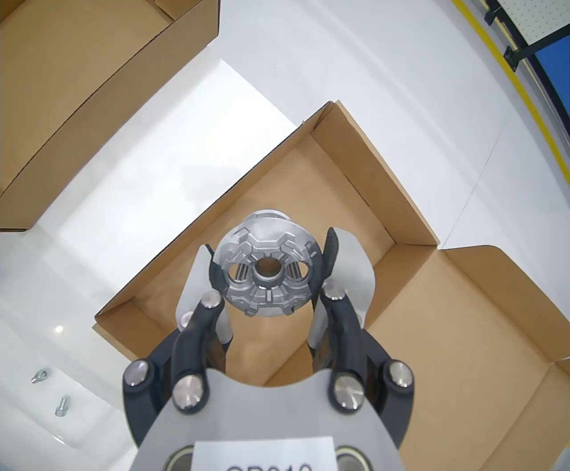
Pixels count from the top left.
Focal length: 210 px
(1) Say the depth of the surface at (141, 171). Roughly is fine. Say it as you would aloud.
Solution: twenty-four centimetres
(2) What's the depth of the surface at (364, 138) in this frame? Roughly is fine. Say it as you would aloud.
Solution: twenty-three centimetres
(3) How far into the scene is the surface at (482, 214), counting from the camera? Roughly is fine. Say it as you would aloud.
Solution: fifty centimetres
(4) How far from the camera would you say the surface at (229, 258) is? Roughly is fine. Say it as you would aloud.
Solution: eleven centimetres
(5) Estimate the camera's range to the surface at (186, 8). Roughly is fine. Say it as you would aloud.
Solution: twenty-one centimetres
(6) i need the depth for the surface at (125, 135)
Roughly is fine. Say it as you would aloud.
Solution: twenty-three centimetres
